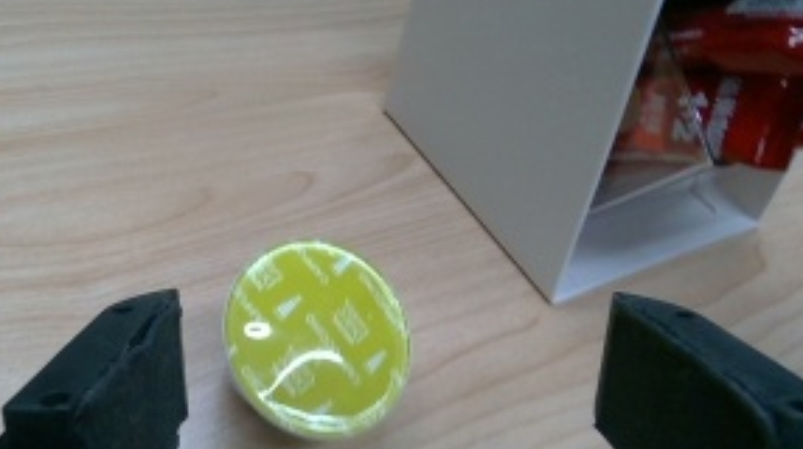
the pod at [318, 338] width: 4.8 centimetres
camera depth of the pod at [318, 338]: 15.3 centimetres
